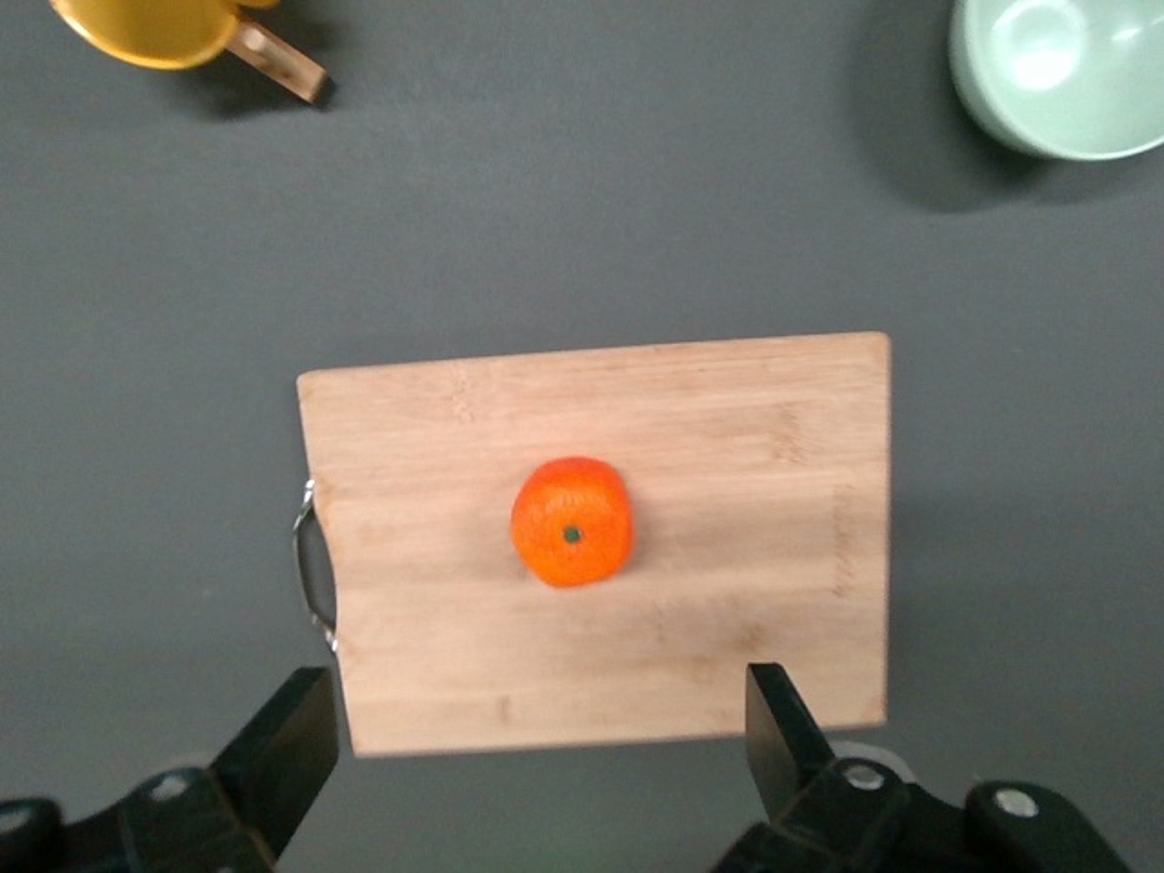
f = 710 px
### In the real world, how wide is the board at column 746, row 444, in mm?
324 millimeters

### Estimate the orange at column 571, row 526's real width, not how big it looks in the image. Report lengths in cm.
Close to 6.1 centimeters.

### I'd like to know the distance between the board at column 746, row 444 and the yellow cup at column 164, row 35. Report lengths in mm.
The distance is about 344 millimeters.

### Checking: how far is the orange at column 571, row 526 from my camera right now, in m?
0.352 meters from the camera.

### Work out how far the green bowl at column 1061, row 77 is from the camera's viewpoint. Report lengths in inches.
Roughly 14.3 inches.

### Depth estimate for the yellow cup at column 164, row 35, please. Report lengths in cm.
Close to 31.1 centimeters.

